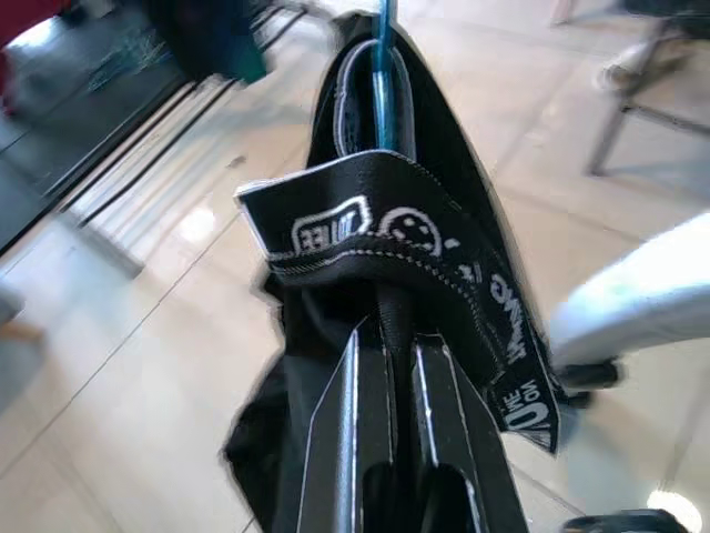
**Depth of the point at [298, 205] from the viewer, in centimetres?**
about 10.5 centimetres

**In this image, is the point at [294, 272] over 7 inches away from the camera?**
no

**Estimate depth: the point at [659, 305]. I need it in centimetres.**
about 39.3 centimetres

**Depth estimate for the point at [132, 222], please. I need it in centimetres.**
about 123.6 centimetres

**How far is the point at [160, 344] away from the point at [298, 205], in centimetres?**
about 105.0 centimetres

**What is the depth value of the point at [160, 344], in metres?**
about 1.036 metres

